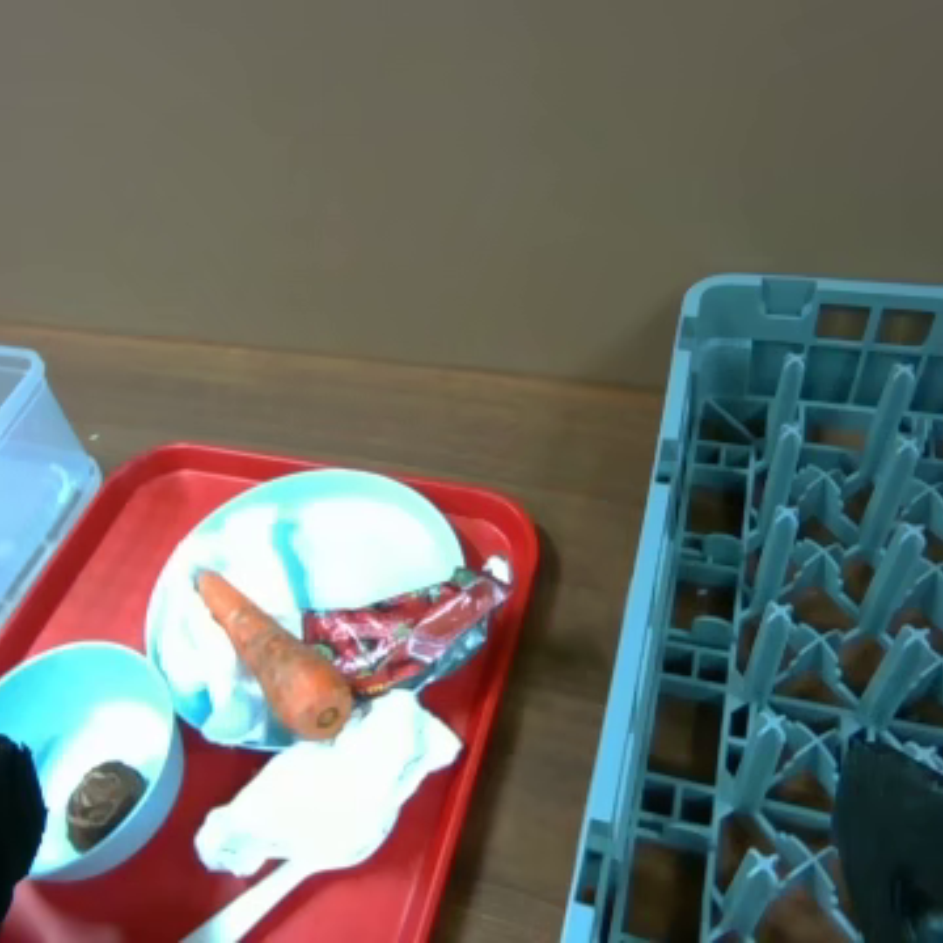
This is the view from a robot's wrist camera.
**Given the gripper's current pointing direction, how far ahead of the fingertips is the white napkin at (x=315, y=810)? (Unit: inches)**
8.5 inches

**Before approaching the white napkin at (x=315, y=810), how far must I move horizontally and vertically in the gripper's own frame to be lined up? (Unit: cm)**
5.4 centimetres left / 23.2 centimetres down

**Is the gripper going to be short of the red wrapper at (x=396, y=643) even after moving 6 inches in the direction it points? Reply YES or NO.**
YES

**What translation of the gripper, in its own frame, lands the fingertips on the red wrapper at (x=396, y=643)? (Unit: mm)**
20 millimetres left / 191 millimetres down / 288 millimetres forward

